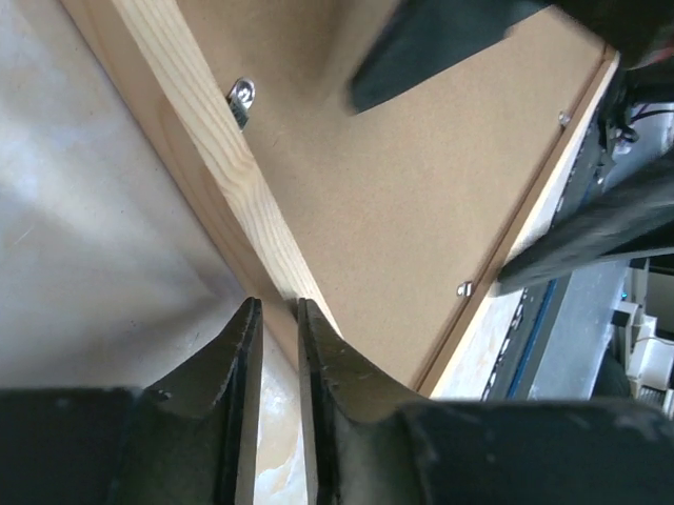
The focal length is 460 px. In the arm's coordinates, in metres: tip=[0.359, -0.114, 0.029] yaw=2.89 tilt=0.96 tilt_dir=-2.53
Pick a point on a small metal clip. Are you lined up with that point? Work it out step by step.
Small metal clip: at (240, 99)
Spot straight below the gripper: (280, 311)
Gap right in the picture ≈ -0.008 m
Gap up in the picture ≈ 0.067 m
Picture right, in the arm's axes = (cos(yaw), sin(yaw)) = (cos(2.89), sin(2.89)) = (-0.969, 0.249)
Picture up, in the arm's axes = (-sin(yaw), cos(yaw)) = (-0.249, -0.969)
Move = gap right × picture right + gap up × picture up = -0.008 × (-0.969, 0.249) + 0.067 × (-0.249, -0.969) = (-0.009, -0.067) m
Target = tip + move = (0.359, -0.114) + (-0.009, -0.067) = (0.350, -0.181) m
Distance to move = √((-0.009)² + (-0.067)²) = 0.068 m
Lined up (within 0.02 m)? 0.068 ≥ 0.02, so no
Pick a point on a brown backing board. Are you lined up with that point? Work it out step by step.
Brown backing board: at (398, 179)
Spot straight below the gripper: (280, 311)
Gap right in the picture ≈ 0.088 m
Gap up in the picture ≈ 0.040 m
Picture right, in the arm's axes = (cos(yaw), sin(yaw)) = (cos(2.89), sin(2.89)) = (-0.969, 0.249)
Picture up, in the arm's axes = (-sin(yaw), cos(yaw)) = (-0.249, -0.969)
Move = gap right × picture right + gap up × picture up = 0.088 × (-0.969, 0.249) + 0.040 × (-0.249, -0.969) = (-0.095, -0.017) m
Target = tip + move = (0.359, -0.114) + (-0.095, -0.017) = (0.264, -0.131) m
Distance to move = √((-0.095)² + (-0.017)²) = 0.097 m
Lined up (within 0.02 m)? 0.097 ≥ 0.02, so no
